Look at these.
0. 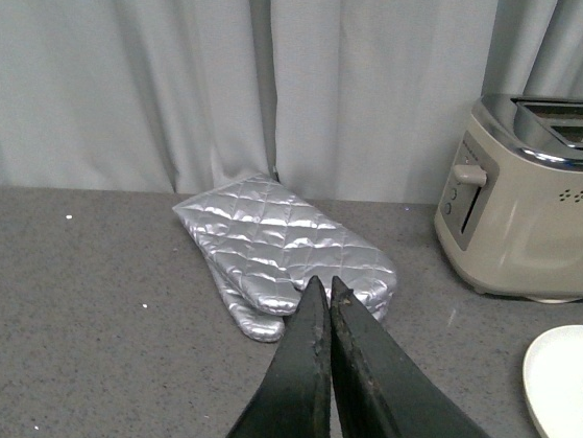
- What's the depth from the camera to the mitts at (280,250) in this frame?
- Depth: 48.9 centimetres.
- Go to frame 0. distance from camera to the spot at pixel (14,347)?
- Estimated at 39.3 centimetres.
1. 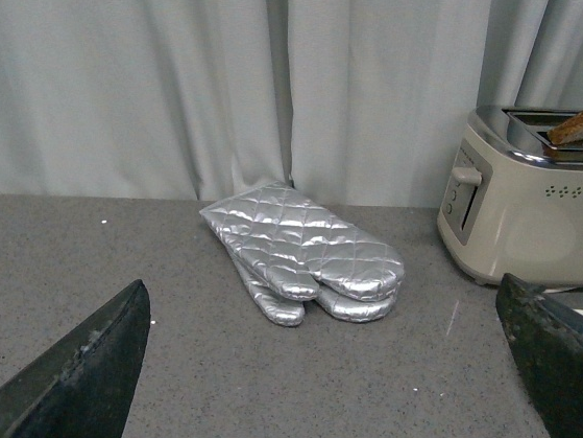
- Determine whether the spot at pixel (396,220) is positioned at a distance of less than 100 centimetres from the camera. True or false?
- true
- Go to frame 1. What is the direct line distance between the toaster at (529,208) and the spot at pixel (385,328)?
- The distance is about 20.6 centimetres.
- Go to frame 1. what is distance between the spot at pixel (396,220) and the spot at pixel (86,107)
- Looks like 50.0 centimetres.
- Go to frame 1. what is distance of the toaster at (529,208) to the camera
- It's 45.9 centimetres away.
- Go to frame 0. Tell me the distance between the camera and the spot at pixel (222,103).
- Looks like 53.2 centimetres.
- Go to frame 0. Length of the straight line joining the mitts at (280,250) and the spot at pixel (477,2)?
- Estimated: 35.5 centimetres.
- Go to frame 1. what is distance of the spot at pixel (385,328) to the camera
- I'd estimate 47.3 centimetres.
